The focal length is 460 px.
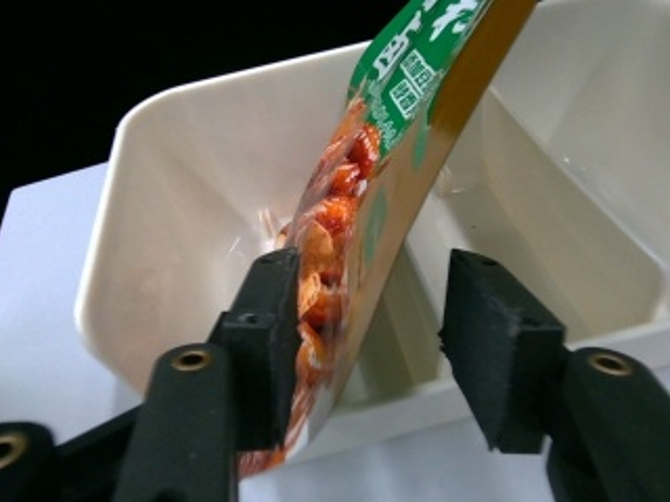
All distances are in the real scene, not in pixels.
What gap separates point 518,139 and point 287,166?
109 millimetres

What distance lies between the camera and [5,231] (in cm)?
29.6

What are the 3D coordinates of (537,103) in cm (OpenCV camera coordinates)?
(10.5, -7.7, 23.8)

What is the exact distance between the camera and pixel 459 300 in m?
0.091

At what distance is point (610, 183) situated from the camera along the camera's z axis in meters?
0.238

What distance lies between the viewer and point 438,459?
17.0cm

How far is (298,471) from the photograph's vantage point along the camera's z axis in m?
0.174

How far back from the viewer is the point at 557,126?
248 millimetres

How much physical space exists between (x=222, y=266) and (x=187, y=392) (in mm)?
174

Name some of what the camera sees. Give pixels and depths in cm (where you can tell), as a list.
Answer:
- tray (620, 137): 22.7 cm
- packet (388, 157)

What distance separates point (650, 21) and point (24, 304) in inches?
13.41

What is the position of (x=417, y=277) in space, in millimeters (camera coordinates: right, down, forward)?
(39, 12, 215)

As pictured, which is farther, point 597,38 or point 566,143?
point 566,143

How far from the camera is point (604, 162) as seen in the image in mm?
239

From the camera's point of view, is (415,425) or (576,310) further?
(576,310)

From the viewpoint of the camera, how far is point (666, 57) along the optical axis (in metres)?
0.195

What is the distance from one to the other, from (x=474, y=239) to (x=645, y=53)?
0.110m

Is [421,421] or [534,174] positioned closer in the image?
[421,421]
